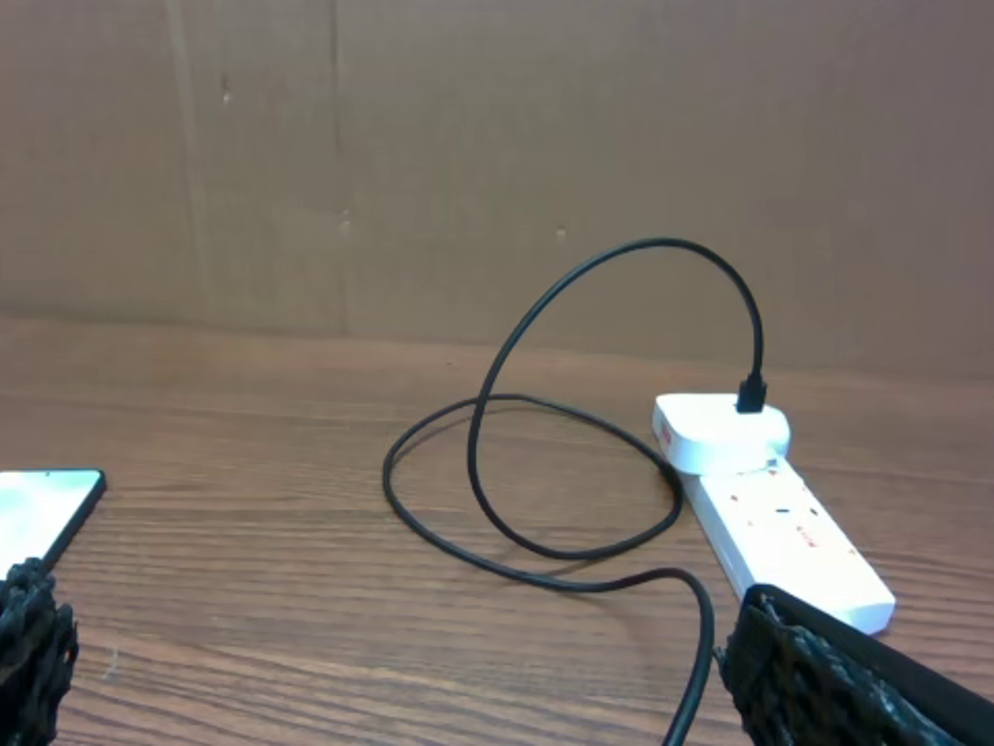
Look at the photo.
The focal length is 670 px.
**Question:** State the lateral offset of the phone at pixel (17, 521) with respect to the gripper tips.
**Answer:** left by 229 mm

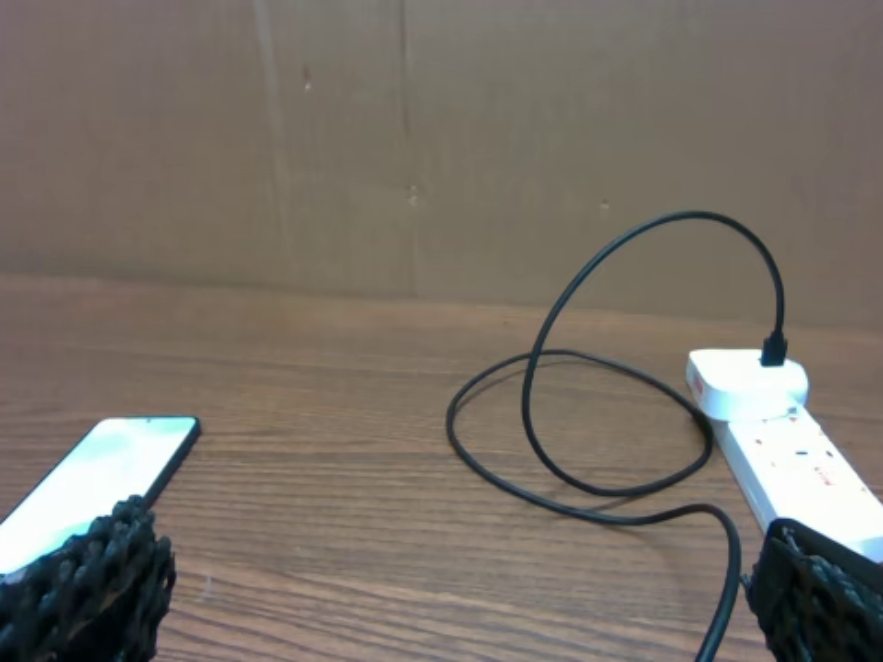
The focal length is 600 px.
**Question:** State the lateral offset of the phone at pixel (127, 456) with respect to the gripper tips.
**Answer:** left by 228 mm

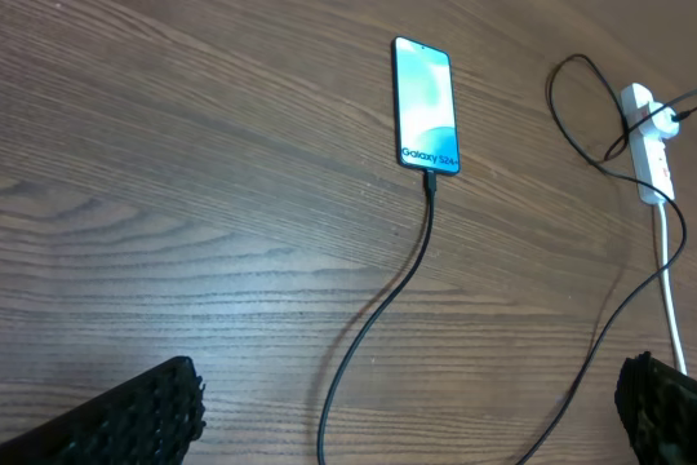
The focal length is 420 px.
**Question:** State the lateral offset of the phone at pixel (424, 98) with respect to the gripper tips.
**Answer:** right by 25 mm

